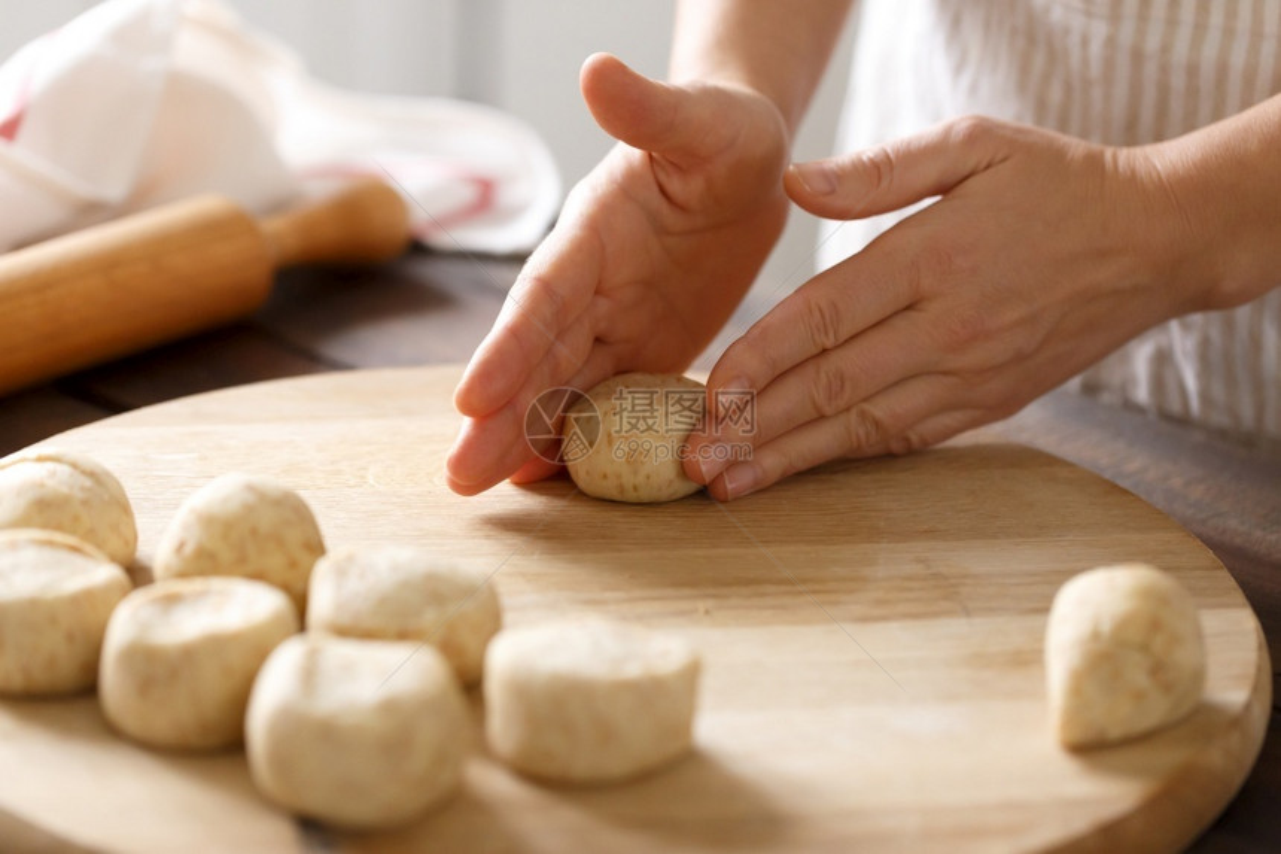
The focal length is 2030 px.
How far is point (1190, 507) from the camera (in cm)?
68.3
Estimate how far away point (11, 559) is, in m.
0.545
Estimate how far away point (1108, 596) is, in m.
0.530
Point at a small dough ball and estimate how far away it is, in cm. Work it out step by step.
Position in the image: (355, 729)
Endpoints: (246, 720), (465, 739)
Size in pixels = √((465 - 246)² + (739 - 720)²) = 220 px
Actual size ≈ 5.3 cm
Distance from the camera = focal length × actual size / size in pixels = 2030 × 5.3 / 220 = 48.9 cm
